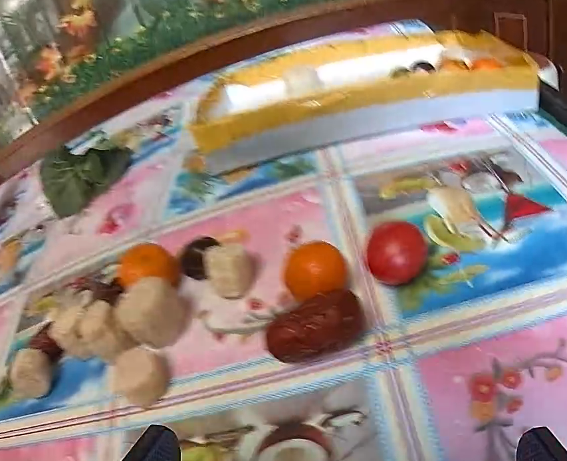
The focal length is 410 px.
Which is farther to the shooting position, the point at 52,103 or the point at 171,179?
the point at 52,103

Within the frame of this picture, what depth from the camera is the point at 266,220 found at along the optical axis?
10.62 inches

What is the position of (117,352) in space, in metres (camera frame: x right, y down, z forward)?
(-0.094, 0.063, 0.206)

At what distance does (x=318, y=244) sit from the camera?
0.635 ft

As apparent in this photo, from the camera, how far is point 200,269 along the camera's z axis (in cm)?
23.5

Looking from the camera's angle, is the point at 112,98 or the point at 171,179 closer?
the point at 171,179

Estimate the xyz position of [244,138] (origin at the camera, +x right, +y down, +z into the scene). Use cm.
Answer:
(-3.2, -7.2, 31.3)

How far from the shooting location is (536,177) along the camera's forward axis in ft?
0.745

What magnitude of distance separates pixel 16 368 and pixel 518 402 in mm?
270

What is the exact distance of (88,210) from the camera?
1.294 feet

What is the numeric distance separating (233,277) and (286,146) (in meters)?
0.143

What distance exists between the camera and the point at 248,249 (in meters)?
0.251

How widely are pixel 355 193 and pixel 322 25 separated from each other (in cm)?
108.8

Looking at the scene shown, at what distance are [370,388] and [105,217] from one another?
0.303 metres

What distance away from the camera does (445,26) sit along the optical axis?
1.164m

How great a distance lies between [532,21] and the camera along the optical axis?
102.8 cm

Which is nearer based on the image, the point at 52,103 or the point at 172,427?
the point at 172,427

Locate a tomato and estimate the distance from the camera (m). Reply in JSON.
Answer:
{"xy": [398, 251], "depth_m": 0.182}

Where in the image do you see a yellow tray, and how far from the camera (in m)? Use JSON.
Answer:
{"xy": [375, 106], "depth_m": 0.298}

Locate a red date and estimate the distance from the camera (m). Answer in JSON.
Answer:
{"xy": [314, 323], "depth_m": 0.163}
